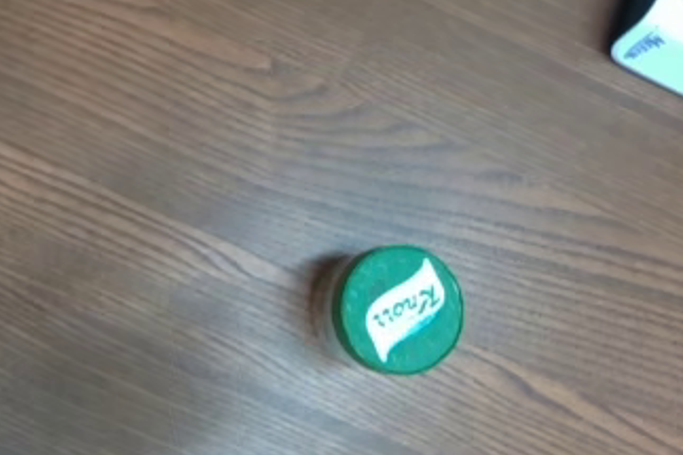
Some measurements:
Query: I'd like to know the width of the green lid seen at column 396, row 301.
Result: 2.7 inches.
